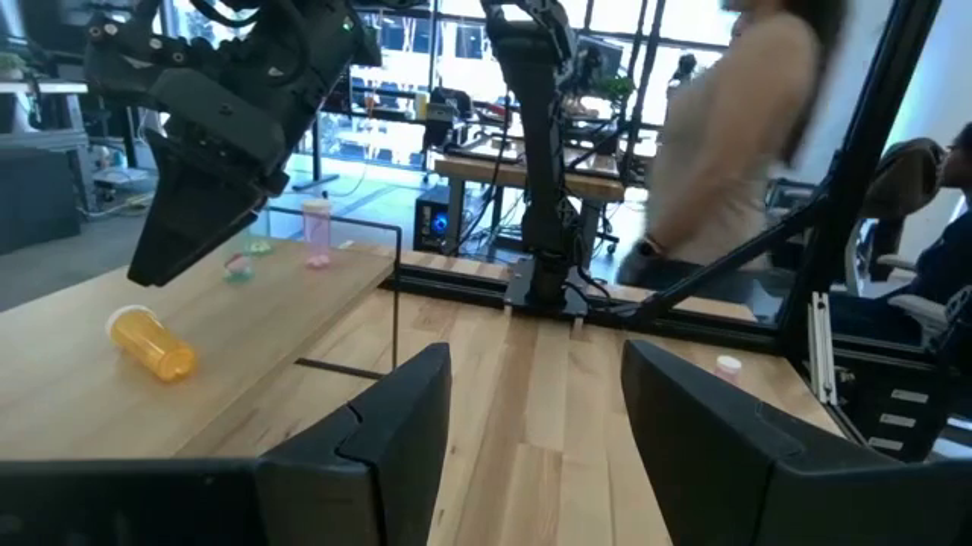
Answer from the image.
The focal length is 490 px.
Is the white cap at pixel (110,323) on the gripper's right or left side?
Left.

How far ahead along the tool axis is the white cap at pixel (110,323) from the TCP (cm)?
17.6cm.

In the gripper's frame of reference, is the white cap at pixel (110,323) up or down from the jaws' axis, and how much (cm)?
Down: 7.4cm.

